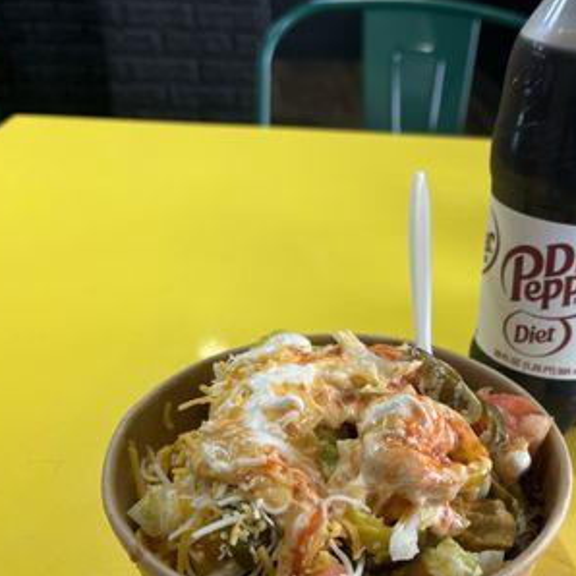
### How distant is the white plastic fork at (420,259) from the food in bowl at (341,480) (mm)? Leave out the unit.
122

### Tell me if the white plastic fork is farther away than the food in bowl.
Yes

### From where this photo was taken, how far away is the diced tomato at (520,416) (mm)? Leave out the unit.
504

